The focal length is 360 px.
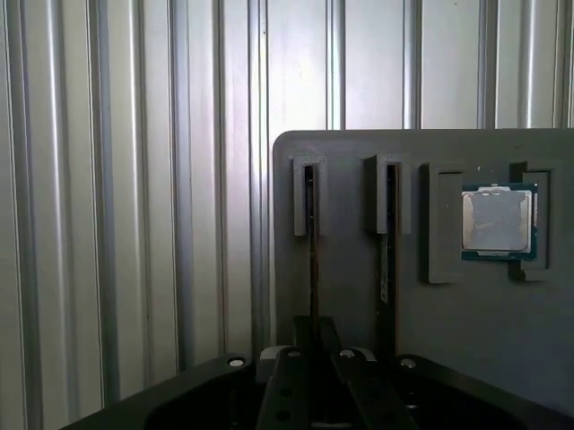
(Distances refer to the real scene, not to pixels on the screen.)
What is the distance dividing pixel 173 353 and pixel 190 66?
14.6 cm

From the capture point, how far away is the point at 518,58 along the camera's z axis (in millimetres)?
179

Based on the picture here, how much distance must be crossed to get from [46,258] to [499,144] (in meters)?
0.235

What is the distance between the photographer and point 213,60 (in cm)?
17.6

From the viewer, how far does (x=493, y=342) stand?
181 mm

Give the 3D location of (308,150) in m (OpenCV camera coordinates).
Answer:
(0.010, -0.034, 0.173)

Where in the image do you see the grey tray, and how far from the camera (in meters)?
[359, 148], 0.173 meters

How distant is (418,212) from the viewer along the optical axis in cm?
17.5

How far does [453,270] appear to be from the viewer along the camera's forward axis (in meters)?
0.169

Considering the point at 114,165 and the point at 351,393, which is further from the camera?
the point at 114,165

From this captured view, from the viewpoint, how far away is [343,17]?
0.579ft

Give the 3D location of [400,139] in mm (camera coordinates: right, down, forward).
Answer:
(55, -39, 174)

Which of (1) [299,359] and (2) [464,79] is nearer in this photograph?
(1) [299,359]

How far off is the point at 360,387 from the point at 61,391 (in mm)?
172

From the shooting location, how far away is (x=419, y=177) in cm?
17.3

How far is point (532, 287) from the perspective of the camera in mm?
180

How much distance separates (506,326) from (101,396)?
21.3cm

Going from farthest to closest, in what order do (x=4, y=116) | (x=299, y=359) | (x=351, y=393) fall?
(x=4, y=116), (x=299, y=359), (x=351, y=393)

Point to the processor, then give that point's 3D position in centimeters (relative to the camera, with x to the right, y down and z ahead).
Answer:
(500, 221), at (10.2, 0.1, 16.8)

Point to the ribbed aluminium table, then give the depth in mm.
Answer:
(108,179), 178 mm
